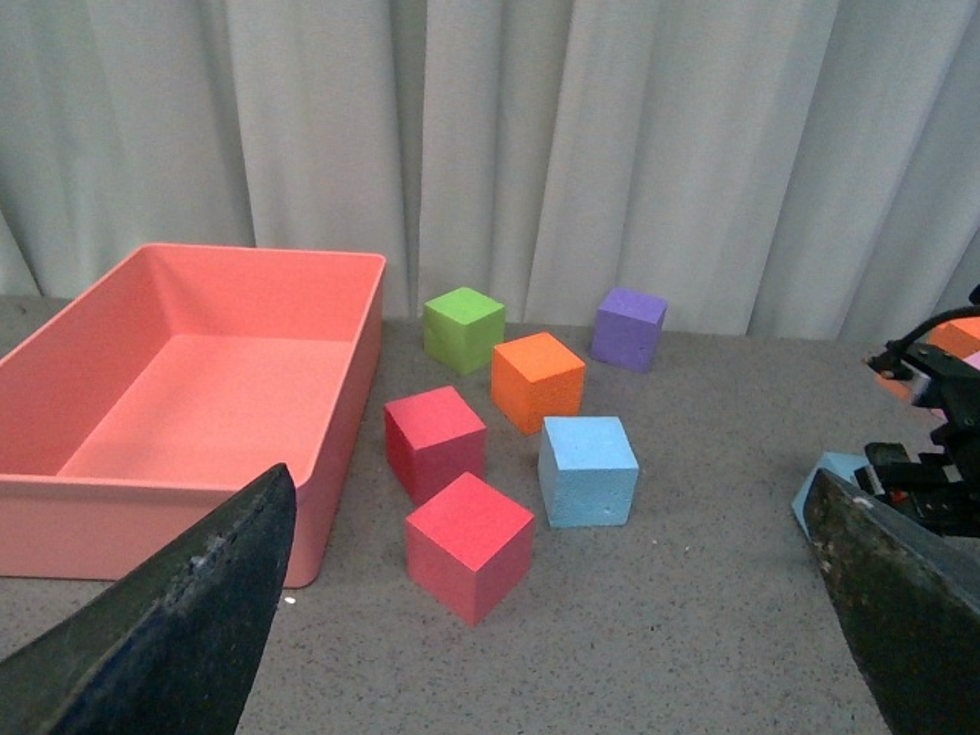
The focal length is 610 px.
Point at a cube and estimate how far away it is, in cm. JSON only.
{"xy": [470, 536], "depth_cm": 37.7}
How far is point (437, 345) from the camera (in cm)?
64.0
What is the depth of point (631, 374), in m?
0.65
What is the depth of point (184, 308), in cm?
64.1
